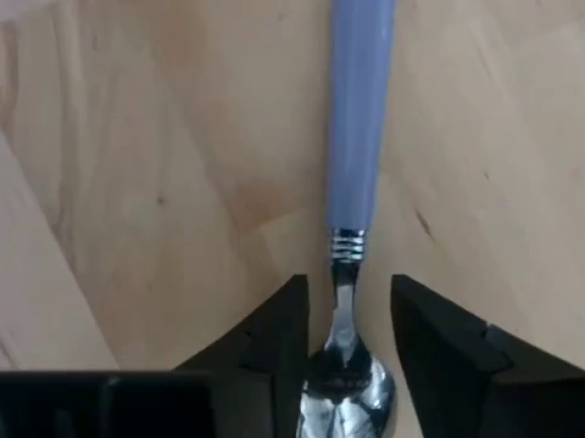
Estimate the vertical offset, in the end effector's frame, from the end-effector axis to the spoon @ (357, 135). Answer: You'd move 4.0 cm up.
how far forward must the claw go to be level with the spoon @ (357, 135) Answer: Around 1.1 cm to go.
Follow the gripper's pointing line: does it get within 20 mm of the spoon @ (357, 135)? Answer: No.
